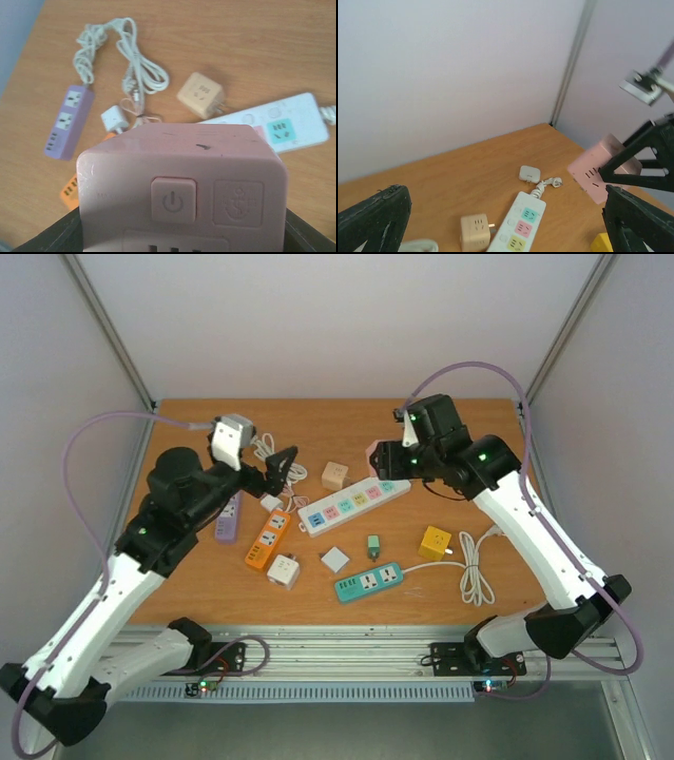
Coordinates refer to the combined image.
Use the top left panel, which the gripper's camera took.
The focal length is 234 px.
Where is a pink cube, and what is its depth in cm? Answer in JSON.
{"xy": [182, 188], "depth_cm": 6.4}
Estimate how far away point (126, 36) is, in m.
0.483
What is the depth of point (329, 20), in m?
0.400
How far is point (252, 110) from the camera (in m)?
0.370
